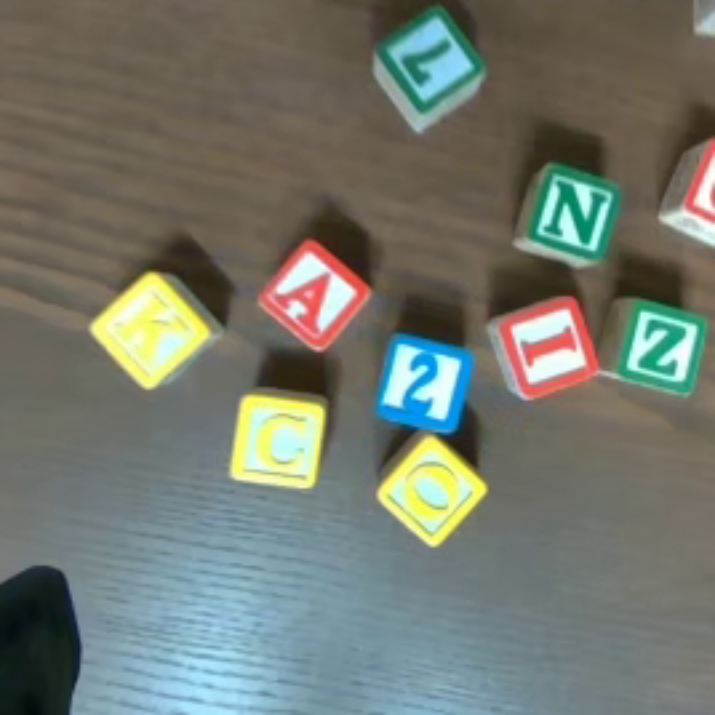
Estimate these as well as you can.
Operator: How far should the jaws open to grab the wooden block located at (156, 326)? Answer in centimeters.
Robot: 3.4
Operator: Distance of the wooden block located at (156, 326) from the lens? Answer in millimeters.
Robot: 299
